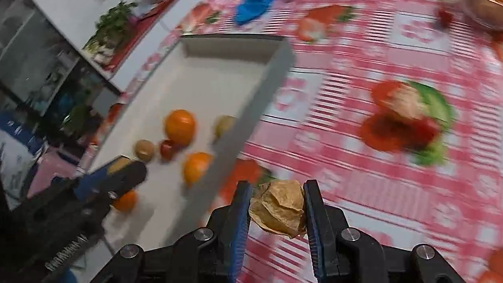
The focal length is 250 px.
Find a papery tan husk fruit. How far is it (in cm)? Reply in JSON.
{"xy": [279, 207], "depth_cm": 10.8}
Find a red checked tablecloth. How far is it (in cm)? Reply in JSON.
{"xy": [455, 191], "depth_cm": 14.1}
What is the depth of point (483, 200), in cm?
12.7
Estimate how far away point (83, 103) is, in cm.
116.9
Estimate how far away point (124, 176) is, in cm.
15.4
